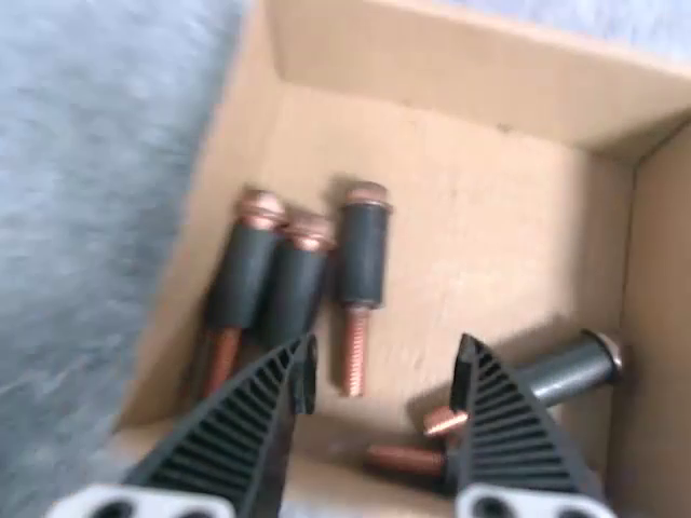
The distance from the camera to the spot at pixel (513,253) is 0.19 meters.
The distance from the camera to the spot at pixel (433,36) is 0.16 meters.
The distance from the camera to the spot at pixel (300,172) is 0.19 meters.
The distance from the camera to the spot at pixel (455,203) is 0.19 meters.
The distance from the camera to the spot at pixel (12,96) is 0.20 meters.
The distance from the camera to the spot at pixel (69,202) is 0.19 meters.
